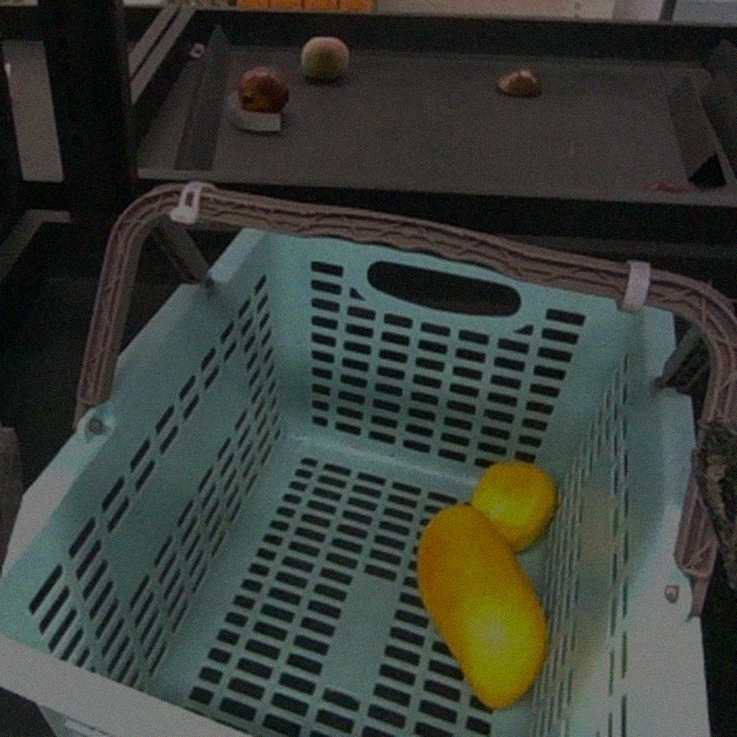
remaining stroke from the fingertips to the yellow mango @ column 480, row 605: 25 centimetres
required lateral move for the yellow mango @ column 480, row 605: Right
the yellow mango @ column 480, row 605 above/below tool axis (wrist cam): Down: 35 centimetres
